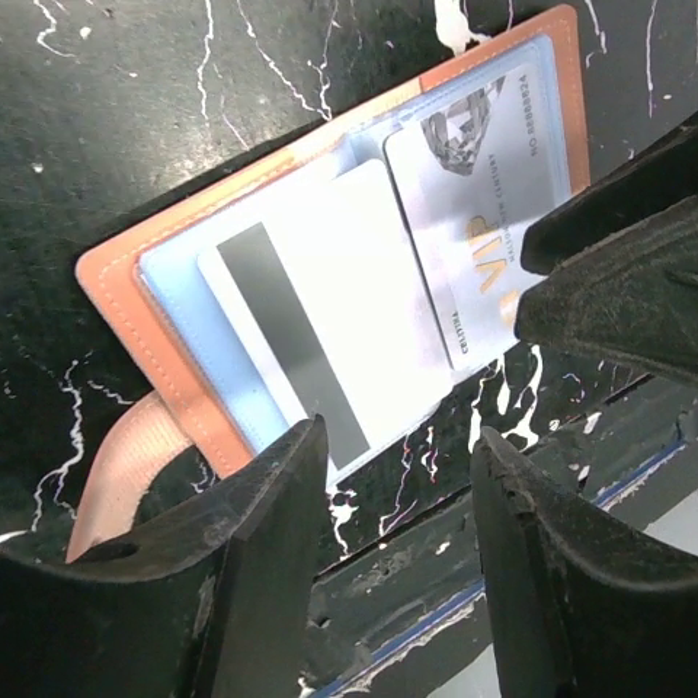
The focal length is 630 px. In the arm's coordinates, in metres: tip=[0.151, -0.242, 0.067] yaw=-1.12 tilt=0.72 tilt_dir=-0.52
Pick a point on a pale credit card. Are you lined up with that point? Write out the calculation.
Pale credit card: at (473, 159)
Spot straight below the gripper: (311, 361)
Offset right in the picture ≈ 0.056 m
Offset up in the picture ≈ 0.049 m
Picture right, in the arm's axes = (cos(yaw), sin(yaw)) = (cos(-1.12), sin(-1.12)) = (0.436, -0.900)
Picture up, in the arm's axes = (-sin(yaw), cos(yaw)) = (0.900, 0.436)
Move = offset right * picture right + offset up * picture up = 0.056 * (0.436, -0.900) + 0.049 * (0.900, 0.436) = (0.069, -0.029) m
Target = tip + move = (0.151, -0.242) + (0.069, -0.029) = (0.220, -0.271) m
Distance to move = sqrt(0.069^2 + (-0.029)^2) = 0.075 m
Lined up (within 0.02 m)? 0.075 >= 0.02, so no
